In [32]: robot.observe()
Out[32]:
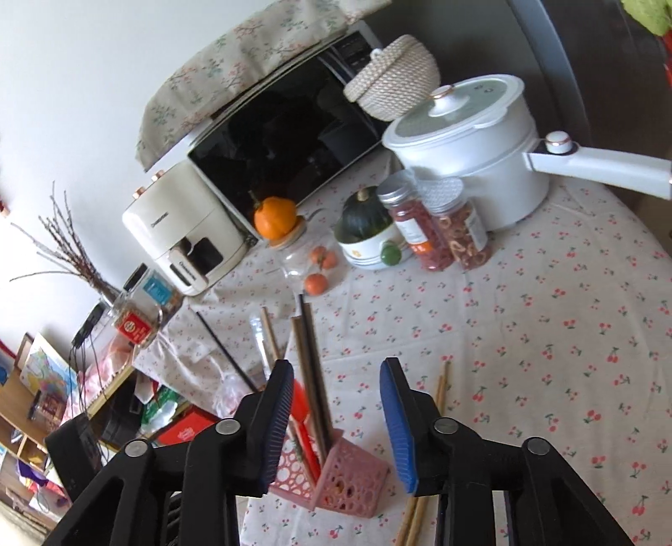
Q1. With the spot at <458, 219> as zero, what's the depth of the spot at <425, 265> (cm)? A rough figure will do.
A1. 10 centimeters

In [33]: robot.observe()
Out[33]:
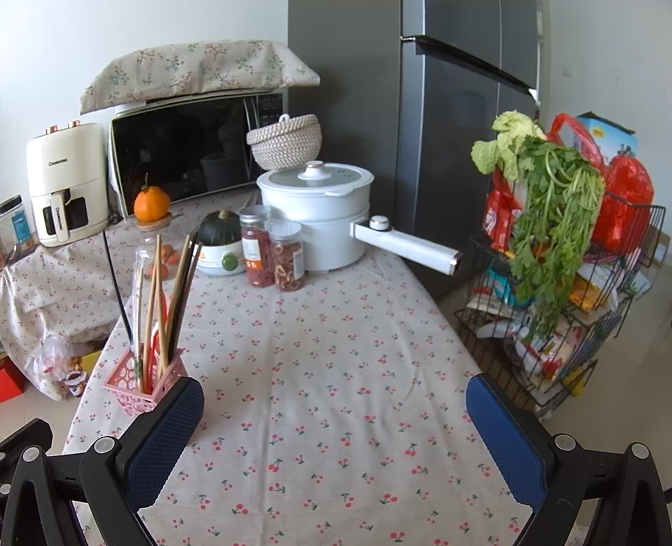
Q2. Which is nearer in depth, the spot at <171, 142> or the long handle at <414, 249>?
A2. The long handle at <414, 249>

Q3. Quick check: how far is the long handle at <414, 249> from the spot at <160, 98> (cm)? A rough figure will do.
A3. 64 centimeters

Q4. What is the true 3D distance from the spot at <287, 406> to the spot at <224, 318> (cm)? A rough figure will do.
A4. 21 centimeters

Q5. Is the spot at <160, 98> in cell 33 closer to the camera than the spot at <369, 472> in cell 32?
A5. No

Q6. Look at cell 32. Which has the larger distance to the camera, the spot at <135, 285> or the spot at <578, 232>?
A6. The spot at <135, 285>

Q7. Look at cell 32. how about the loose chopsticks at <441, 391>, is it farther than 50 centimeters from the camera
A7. No

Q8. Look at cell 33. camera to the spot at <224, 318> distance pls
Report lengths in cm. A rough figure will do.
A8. 50 centimeters

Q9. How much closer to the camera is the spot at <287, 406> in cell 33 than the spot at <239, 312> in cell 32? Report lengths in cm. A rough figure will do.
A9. 38 centimeters

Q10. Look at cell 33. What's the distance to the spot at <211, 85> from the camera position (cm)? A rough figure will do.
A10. 57 centimeters

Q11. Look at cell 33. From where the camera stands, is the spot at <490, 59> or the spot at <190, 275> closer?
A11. The spot at <190, 275>

